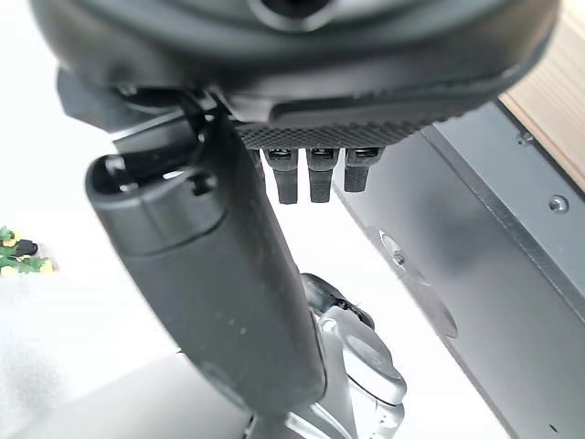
Estimate the distance between the camera and the spot at (239, 353).
Answer: 8.6 cm
distance from camera to the spot at (17, 380)?
Answer: 59.2 cm
Camera-to-spot at (321, 415) range?
Answer: 17.3 cm
